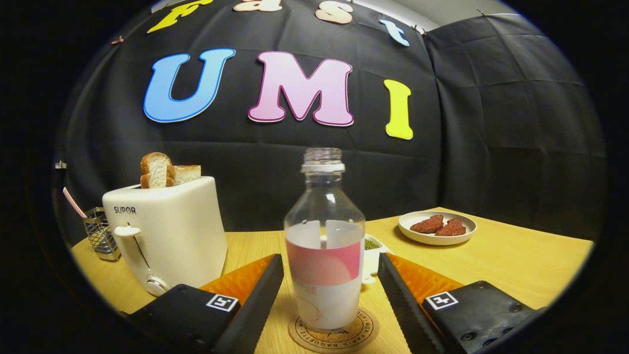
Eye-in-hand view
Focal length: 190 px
What is the distance between the camera and the white plate at (437, 227)?
The white plate at (437, 227) sits 38.5 centimetres from the camera.
distance the white plate at (437, 227) and the small white cup at (372, 253)
The segment joining the white plate at (437, 227) and the small white cup at (372, 253) has a length of 21.1 centimetres.
How far does the camera sit from the small white cup at (372, 253)?
Relative to the camera, the small white cup at (372, 253) sits at a depth of 31.0 centimetres.
How far from the camera would you say point (378, 216) is?
The estimated depth of point (378, 216) from the camera is 71.8 centimetres.
Which sits further from the lens, point (188, 208) or point (444, 71)?
Seen from the camera, of point (444, 71) and point (188, 208) the further one is point (444, 71).
Between point (328, 218) and point (226, 204), what's closest to the camera?
Between point (226, 204) and point (328, 218), the nearer to the camera turns out to be point (328, 218).
